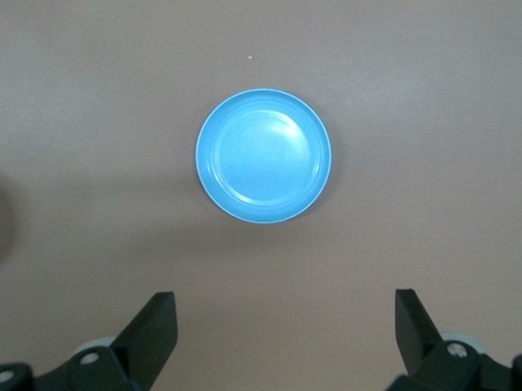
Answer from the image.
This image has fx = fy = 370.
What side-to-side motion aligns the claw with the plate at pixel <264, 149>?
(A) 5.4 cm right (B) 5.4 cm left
(B) 5.4 cm left
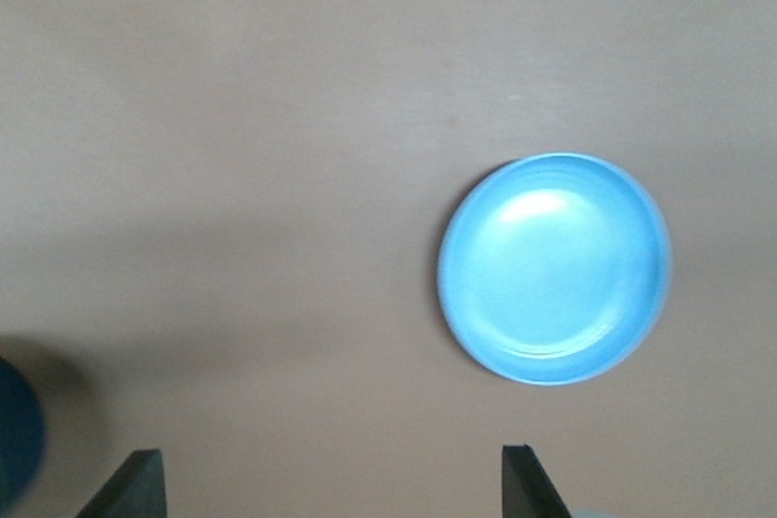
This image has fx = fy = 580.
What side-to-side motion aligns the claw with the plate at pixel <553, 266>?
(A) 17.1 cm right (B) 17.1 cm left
(A) 17.1 cm right
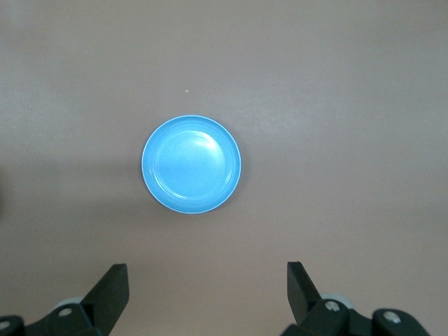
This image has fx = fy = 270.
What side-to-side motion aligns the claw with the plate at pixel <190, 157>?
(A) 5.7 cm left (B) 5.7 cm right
(A) 5.7 cm left
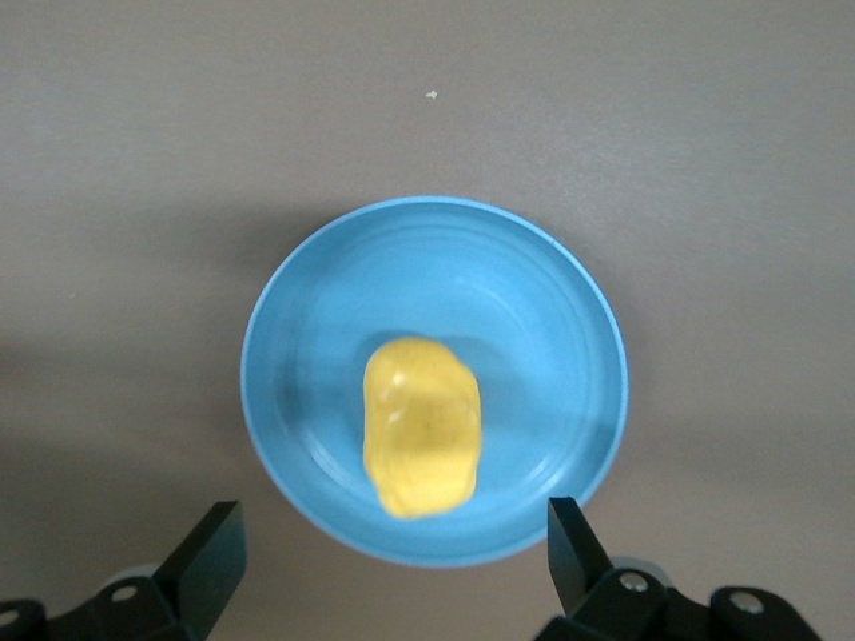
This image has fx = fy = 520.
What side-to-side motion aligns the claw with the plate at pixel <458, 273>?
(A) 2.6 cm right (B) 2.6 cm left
(A) 2.6 cm right
